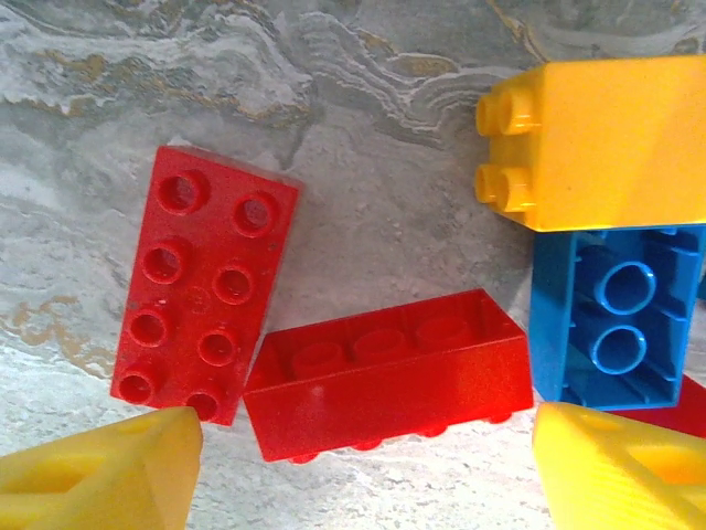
Q: Once the picture is rotated 180 degrees, which would have the smaller top-origin y pixel value, the blue brick at (618, 315) or the yellow brick at (601, 144)? Answer in JSON.
A: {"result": "the blue brick"}
Q: With a horizontal ruler's zero at the left edge of the photo, which has the smaller reading, the flat red brick at (204, 283) or the blue brick at (618, 315)? Answer in JSON.
A: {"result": "the flat red brick"}
Q: If you traced a finger across the picture starting from its right side, would it hit the flat red brick at (204, 283) after the yellow brick at (601, 144)? Answer in JSON.
A: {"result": "yes"}
Q: If the blue brick at (618, 315) were pushed directly toward the centre of the photo, which way would it move in the image, right or left? Answer in JSON.
A: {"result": "left"}
